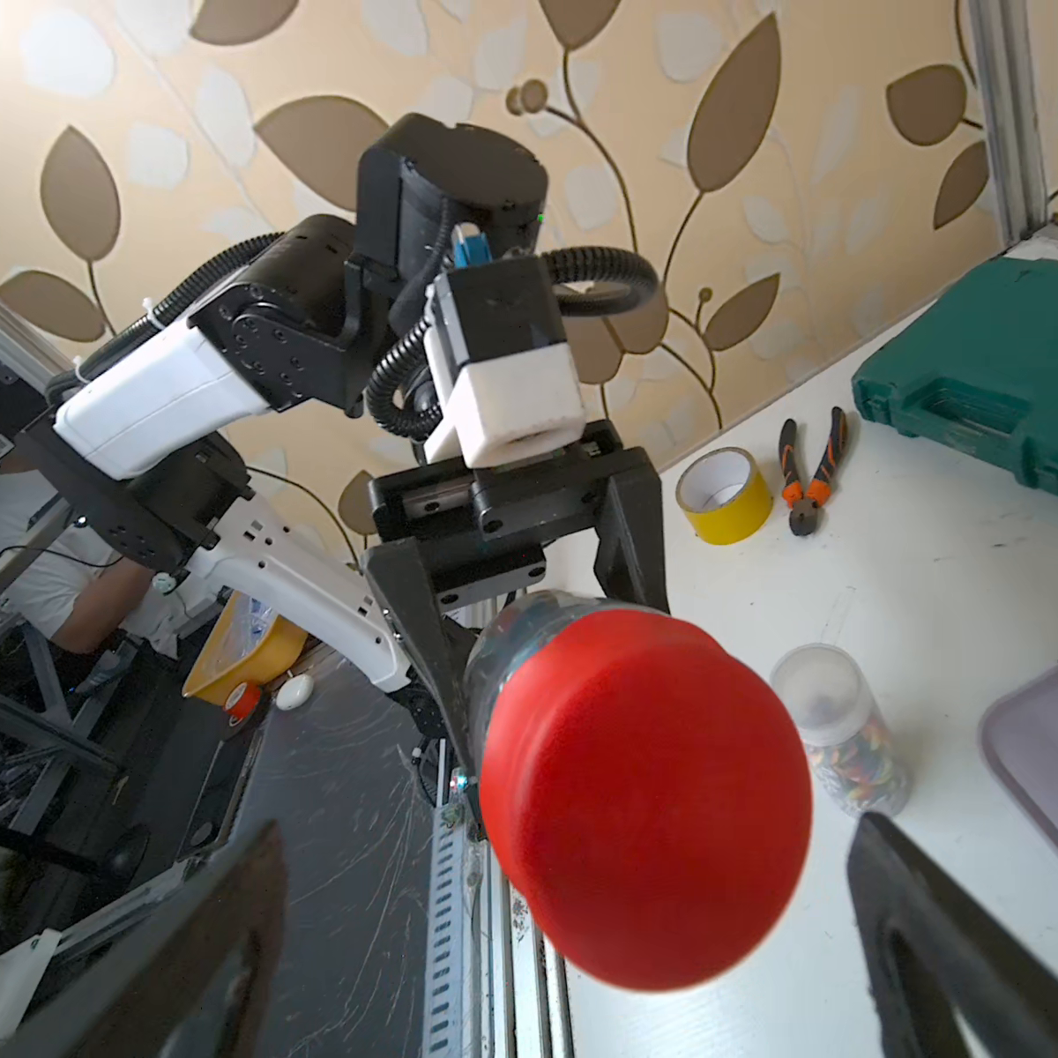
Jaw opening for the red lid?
5.6 cm.
